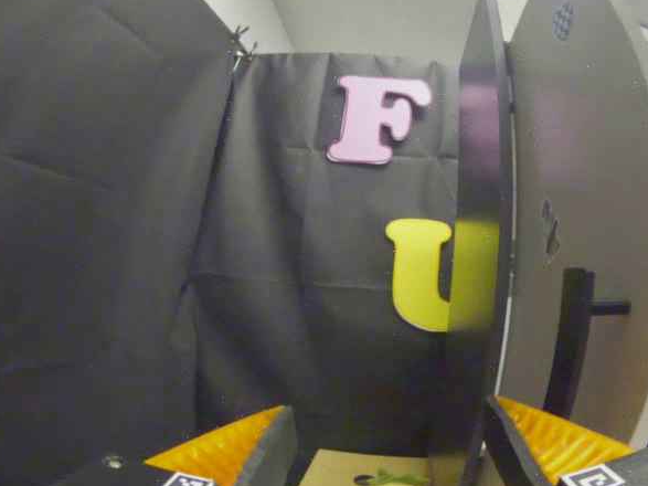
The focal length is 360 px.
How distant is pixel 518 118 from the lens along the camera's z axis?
1.243 feet

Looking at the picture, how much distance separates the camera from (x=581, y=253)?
8.44 inches

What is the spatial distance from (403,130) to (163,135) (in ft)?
2.234

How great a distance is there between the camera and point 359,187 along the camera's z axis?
95.7cm

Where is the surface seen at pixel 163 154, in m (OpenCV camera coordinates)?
(-0.443, -0.265, 0.862)

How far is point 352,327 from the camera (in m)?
0.927

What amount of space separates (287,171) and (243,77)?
0.434 meters

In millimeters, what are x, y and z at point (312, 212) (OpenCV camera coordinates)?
(-32, -96, 986)

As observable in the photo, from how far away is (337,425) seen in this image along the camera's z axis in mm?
914

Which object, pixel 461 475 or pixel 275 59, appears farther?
pixel 275 59

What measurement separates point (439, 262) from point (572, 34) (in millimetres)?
737

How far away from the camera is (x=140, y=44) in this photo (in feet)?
2.262

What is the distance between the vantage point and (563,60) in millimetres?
221

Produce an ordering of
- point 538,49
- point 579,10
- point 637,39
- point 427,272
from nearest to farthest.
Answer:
point 637,39 < point 579,10 < point 538,49 < point 427,272

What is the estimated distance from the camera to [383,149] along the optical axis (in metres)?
0.961

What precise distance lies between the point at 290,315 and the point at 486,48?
86.0 centimetres

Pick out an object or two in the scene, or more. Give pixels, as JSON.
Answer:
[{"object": "black handle", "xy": [572, 337]}]

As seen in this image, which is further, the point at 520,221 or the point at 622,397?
the point at 520,221
